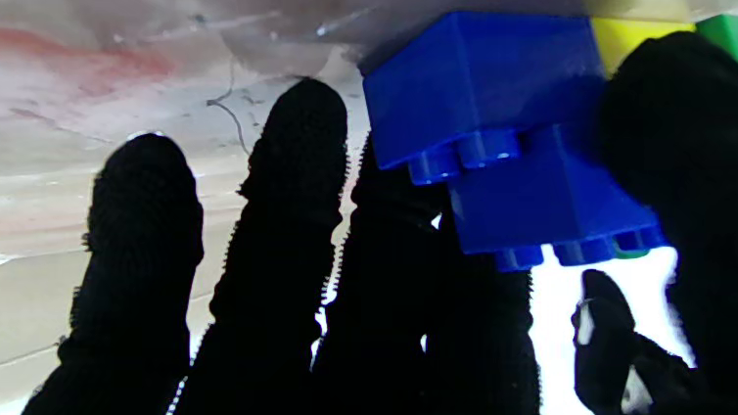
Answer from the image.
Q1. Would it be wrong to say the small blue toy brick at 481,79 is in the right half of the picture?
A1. no

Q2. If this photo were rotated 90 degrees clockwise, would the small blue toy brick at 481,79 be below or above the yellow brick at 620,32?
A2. above

